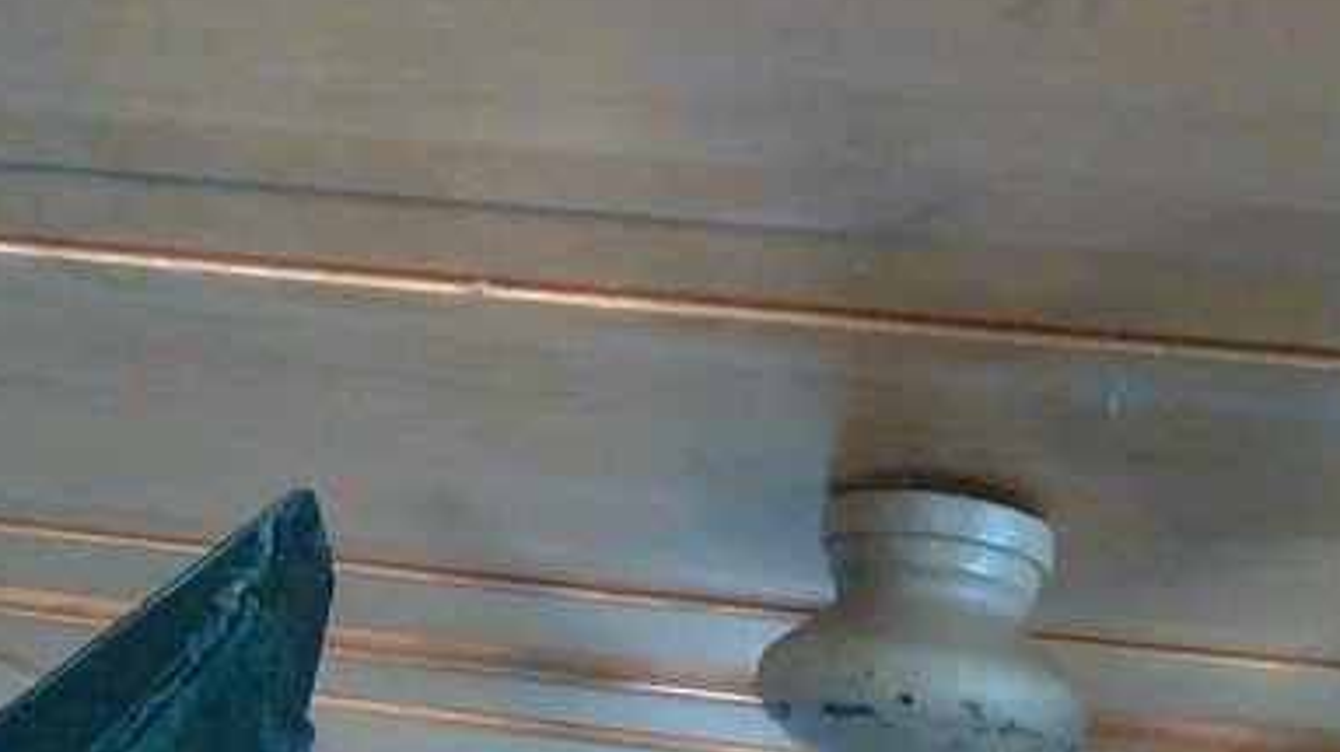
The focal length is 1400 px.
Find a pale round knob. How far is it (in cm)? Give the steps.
Pixel: (918, 659)
Endpoints: (774, 641), (1030, 641)
Size in pixels = 1030 − 774 = 256 px
Actual size ≈ 1.8 cm
Distance from the camera = focal length × actual size / size in pixels = 1400 × 1.8 / 256 = 9.8 cm
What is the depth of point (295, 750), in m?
0.09
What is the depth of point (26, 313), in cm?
9.4
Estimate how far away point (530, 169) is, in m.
0.07
